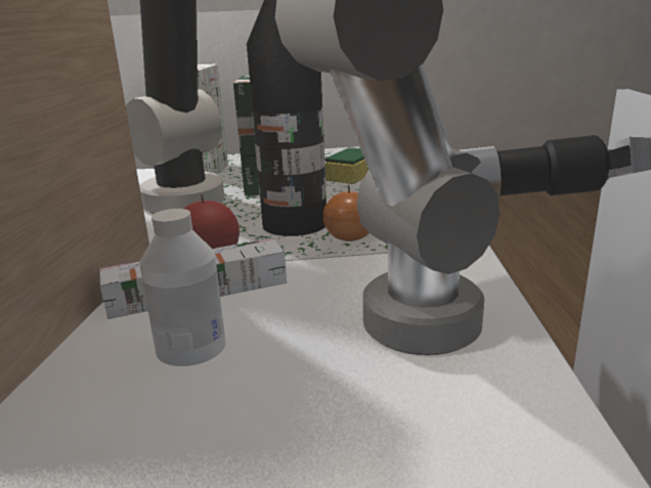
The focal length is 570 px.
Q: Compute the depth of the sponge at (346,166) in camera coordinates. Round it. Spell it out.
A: Ninety-three centimetres
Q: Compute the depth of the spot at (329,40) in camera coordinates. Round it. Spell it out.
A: Thirty-five centimetres
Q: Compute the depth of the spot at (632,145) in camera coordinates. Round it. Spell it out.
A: Fifty-seven centimetres
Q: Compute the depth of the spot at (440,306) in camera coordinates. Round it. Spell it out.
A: Forty-eight centimetres
